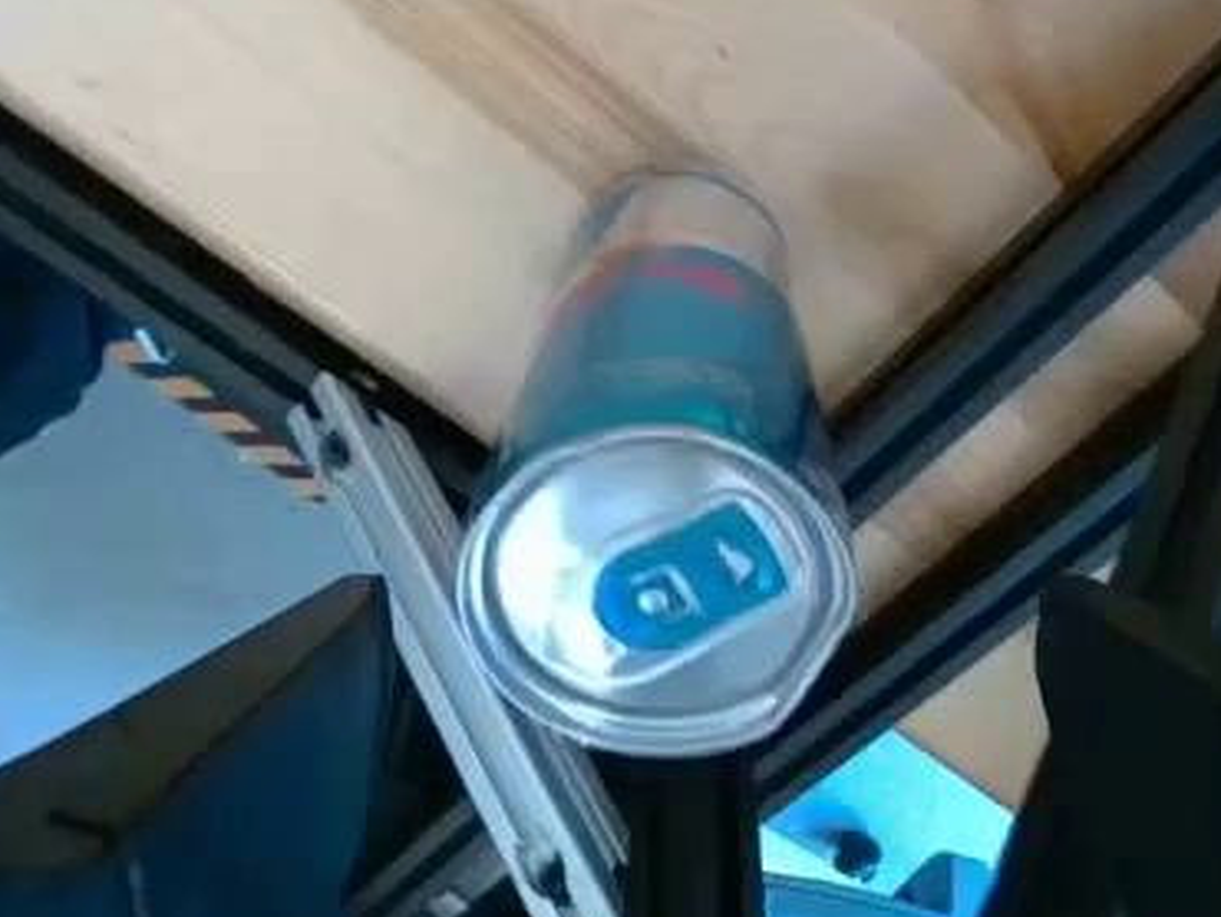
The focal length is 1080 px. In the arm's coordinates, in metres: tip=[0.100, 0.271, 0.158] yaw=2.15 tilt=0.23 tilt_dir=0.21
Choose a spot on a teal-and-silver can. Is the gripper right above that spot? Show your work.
Teal-and-silver can: at (664, 529)
Spot straight below the gripper: (733, 493)
Error right in the image ≈ -0.008 m
Error up in the image ≈ -0.005 m
Image right, in the arm's axes = (cos(yaw), sin(yaw)) = (cos(2.15), sin(2.15)) = (-0.547, 0.837)
Image up, in the arm's axes = (-sin(yaw), cos(yaw)) = (-0.837, -0.547)
Move = error right × image right + error up × image up = -0.008 × (-0.547, 0.837) + (-0.005) × (-0.837, -0.547) = (0.009, -0.004) m
Goal = tip + move = (0.100, 0.271) + (0.009, -0.004) = (0.109, 0.267) m
Length of the move = √(0.009² + (-0.004)²) = 0.010 m
Lined up (within 0.02 m)? 0.010 < 0.02, so yes
